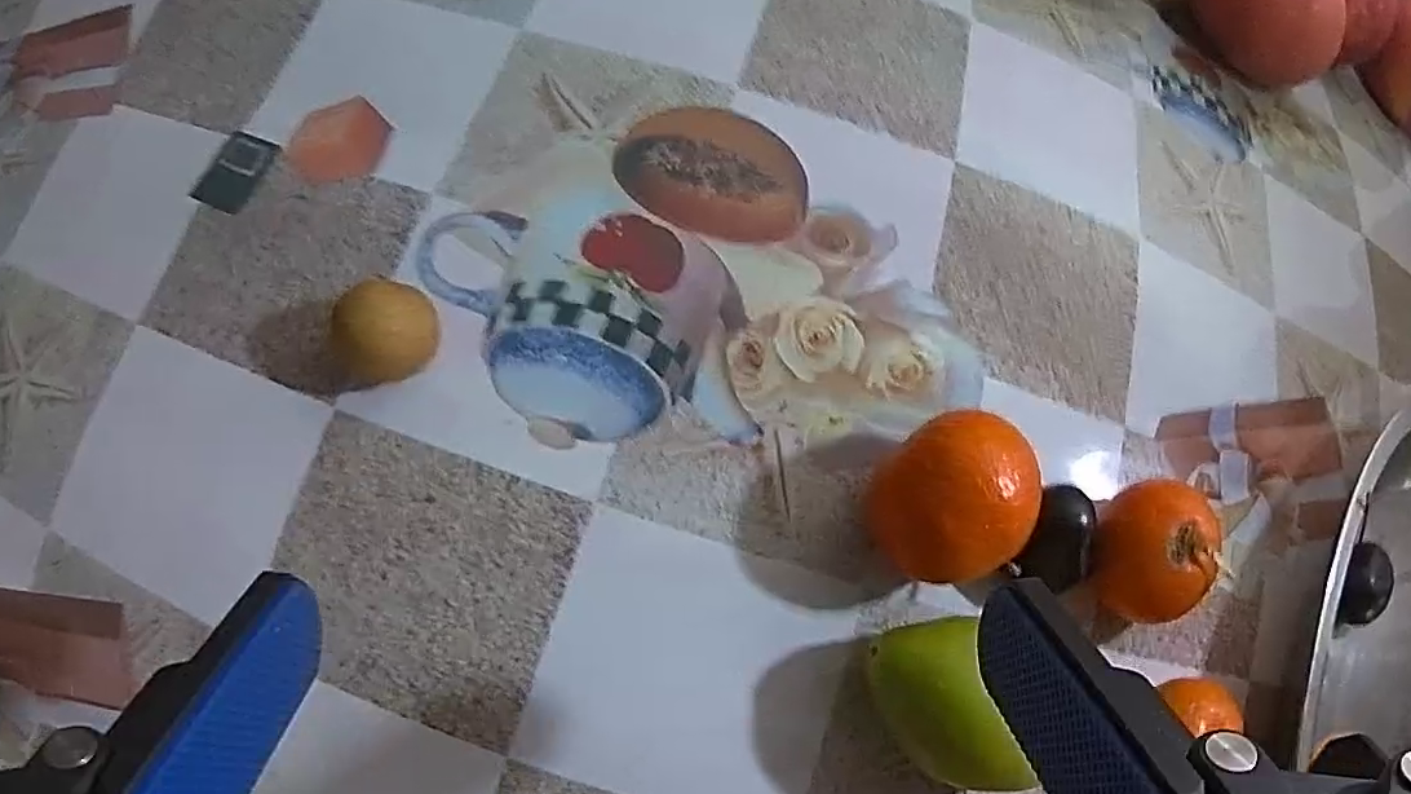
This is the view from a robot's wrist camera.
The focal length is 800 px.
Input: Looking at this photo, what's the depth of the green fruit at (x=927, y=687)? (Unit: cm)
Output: 14.4 centimetres.
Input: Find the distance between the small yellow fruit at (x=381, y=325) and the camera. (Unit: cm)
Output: Approximately 16.9 centimetres.
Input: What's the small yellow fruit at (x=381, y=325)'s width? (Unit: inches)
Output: It's about 1.0 inches across.
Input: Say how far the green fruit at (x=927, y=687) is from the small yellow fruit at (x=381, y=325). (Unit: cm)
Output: 13.9 centimetres or so.
